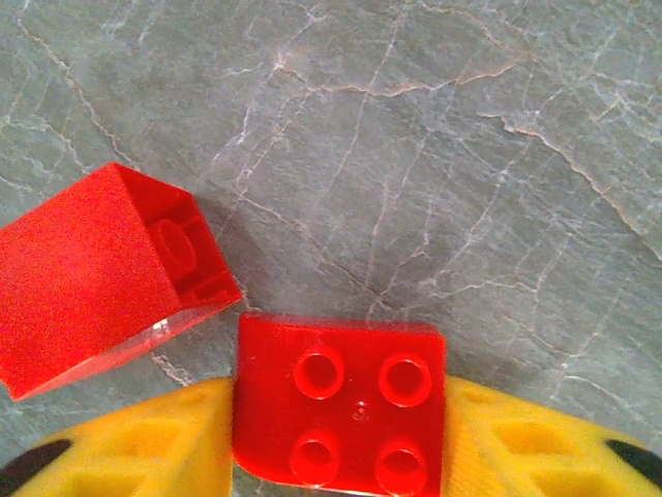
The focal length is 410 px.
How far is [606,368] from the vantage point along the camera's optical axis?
91mm

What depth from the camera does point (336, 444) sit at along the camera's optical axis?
0.078m

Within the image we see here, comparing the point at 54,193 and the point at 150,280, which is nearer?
the point at 150,280

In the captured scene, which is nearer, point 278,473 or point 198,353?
point 278,473

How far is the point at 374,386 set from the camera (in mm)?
78

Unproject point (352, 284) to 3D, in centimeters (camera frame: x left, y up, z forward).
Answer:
(-0.4, -1.0, 10.0)

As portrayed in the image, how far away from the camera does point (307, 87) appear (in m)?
0.105

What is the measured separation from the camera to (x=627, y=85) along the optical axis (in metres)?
0.094

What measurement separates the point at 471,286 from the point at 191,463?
6.9 cm

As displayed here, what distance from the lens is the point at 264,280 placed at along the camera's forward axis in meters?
0.103

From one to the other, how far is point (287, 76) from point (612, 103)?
80 mm

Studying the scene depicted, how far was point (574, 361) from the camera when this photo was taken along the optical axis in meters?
0.092

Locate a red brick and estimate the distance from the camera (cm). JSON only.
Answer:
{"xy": [339, 400], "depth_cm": 7.8}

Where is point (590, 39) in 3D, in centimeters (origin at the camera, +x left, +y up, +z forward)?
(-6.1, 4.9, 9.6)

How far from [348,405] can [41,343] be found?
5.9cm

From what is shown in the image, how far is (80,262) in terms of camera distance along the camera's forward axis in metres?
0.075

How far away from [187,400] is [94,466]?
22mm

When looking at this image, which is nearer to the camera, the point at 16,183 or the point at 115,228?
the point at 115,228
